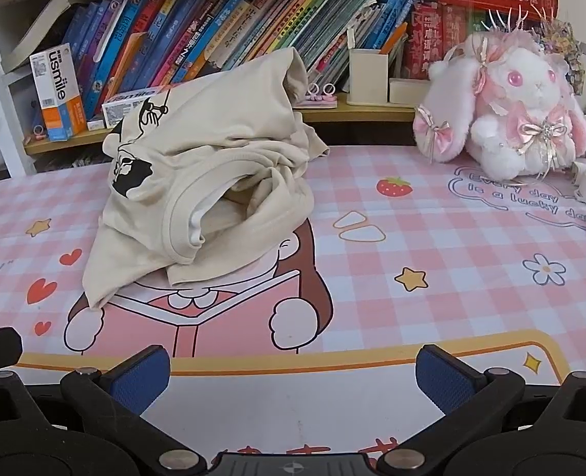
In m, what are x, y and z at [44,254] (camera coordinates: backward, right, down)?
(-0.328, -0.250, 0.013)

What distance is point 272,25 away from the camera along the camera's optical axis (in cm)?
46.4

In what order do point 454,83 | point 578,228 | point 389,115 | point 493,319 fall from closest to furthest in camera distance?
point 493,319, point 578,228, point 454,83, point 389,115

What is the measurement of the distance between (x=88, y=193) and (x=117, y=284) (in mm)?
217

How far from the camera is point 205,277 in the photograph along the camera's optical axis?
28.4 cm

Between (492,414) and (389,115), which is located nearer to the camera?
(492,414)

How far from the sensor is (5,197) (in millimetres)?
449

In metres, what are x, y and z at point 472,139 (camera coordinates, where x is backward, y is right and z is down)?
(-0.386, 0.200, -0.111)

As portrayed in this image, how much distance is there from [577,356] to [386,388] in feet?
0.472

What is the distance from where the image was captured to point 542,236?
1.010 feet

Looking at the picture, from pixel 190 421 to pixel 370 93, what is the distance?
43.5 cm

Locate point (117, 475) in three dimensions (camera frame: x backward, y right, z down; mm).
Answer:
(-47, -27, 37)

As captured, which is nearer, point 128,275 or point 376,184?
point 128,275

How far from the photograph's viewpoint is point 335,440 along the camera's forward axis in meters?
0.179

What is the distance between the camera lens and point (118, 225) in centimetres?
29.5

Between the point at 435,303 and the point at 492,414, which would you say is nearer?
the point at 492,414

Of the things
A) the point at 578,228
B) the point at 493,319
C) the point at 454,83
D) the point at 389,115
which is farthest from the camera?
the point at 389,115

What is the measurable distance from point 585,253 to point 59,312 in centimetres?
46.7

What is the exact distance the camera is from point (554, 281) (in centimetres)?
26.1

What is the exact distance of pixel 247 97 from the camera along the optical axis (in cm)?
33.8

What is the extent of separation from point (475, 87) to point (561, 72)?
125 mm

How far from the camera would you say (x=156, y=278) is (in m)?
0.292

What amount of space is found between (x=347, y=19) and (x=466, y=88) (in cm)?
19.4
